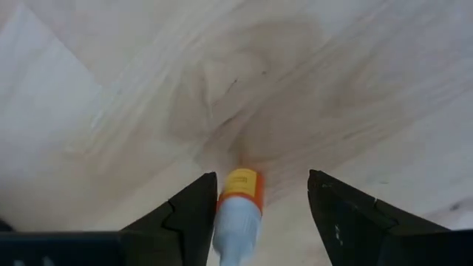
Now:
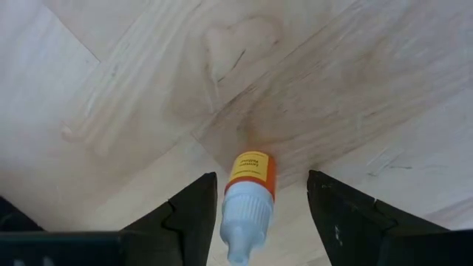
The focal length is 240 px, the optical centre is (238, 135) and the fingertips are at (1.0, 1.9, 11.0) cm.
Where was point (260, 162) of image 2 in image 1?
[249, 179]
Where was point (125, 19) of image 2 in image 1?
[130, 50]
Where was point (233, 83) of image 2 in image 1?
[225, 107]
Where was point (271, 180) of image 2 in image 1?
[259, 196]
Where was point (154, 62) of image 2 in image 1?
[155, 87]
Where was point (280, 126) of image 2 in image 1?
[268, 146]
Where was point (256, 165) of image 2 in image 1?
[245, 182]
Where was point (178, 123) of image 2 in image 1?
[176, 142]
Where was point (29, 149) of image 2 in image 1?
[30, 165]
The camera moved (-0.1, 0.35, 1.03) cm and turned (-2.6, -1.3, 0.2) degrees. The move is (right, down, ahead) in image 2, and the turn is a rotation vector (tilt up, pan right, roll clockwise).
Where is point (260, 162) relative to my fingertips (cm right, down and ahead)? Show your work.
Match in image 1: (249, 179)
Lens distortion: small
Corrected for the turn = (249, 179) rotated by (2.6, 1.3, -0.2) degrees = (254, 168)
Parallax in x = 254 - 260 = -6 px, too small to triangulate
Depth ≈ 9.9 cm
Right of the camera = (x - centre x) · depth / focal length = (260 - 238) · 9.9 / 240 = 0.9 cm
Down from the camera = (y - centre y) · depth / focal length = (162 - 135) · 9.9 / 240 = 1.1 cm
From the fingertips = (right, down, depth) - fingertips = (0.9, 1.1, 9.9) - (1.0, 1.9, 11.0) = (-0.1, -0.8, -1.1) cm
If I closed now, would that point be between the fingertips? maybe
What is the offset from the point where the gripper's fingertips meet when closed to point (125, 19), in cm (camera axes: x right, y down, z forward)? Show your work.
Match in image 1: (130, 50)
Lens distortion: small
Corrected for the turn = (130, 50) rotated by (2.6, 1.3, -0.2) degrees = (134, 39)
Parallax in y = 39 - 19 = 20 px
Pixels from centre = 39 - 135 = -96 px
Depth = (focal length · move down - pixels from centre · move ahead) / parallax = (240 · 0.35 - (-96) · 1.03) / 20 = (84 - (-98.88)) / 20 = 182.88 / 20 = 9.1 cm
Right of the camera = (x - centre x) · depth / focal length = (125 - 238) · 9.1 / 240 = -4.3 cm
Down from the camera = (y - centre y) · depth / focal length = (19 - 135) · 9.1 / 240 = -4.4 cm
From the fingertips = (right, down, depth) - fingertips = (-4.3, -4.4, 9.1) - (1.0, 1.9, 11.0) = (-5.3, -6.3, -1.9) cm
If I closed now, would that point be between the fingertips? no
